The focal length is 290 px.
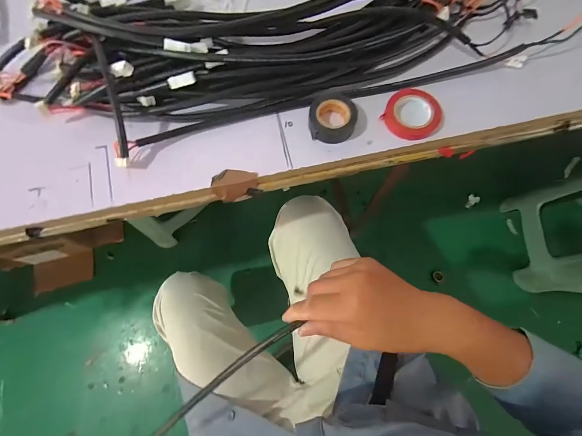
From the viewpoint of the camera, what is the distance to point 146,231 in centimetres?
98.0

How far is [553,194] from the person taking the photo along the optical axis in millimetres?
895

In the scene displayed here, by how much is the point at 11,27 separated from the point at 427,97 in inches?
21.45

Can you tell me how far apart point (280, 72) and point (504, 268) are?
1.209 metres

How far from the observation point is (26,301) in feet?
3.862

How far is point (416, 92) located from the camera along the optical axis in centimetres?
33.9

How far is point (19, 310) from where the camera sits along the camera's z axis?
1.150 metres

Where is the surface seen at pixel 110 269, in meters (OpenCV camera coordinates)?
(-0.649, 0.184, 1.040)

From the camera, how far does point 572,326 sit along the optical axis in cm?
121.1

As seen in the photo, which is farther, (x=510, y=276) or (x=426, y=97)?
(x=510, y=276)

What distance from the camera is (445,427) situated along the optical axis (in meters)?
0.369

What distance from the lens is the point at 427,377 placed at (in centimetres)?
41.7

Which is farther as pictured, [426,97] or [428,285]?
[428,285]

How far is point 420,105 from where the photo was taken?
33.5cm

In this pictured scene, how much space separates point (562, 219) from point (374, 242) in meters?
0.716

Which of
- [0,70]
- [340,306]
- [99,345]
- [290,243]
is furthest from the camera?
[99,345]

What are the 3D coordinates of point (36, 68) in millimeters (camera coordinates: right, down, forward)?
(-298, -175, 339)

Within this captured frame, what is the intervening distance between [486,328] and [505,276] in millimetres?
1094

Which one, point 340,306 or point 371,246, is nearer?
point 340,306

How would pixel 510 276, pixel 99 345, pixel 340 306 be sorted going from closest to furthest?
1. pixel 340 306
2. pixel 99 345
3. pixel 510 276

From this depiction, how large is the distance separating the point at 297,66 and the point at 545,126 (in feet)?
0.973

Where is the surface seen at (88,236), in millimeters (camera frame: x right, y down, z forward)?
(-733, 67, 1052)

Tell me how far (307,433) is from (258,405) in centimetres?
15.6
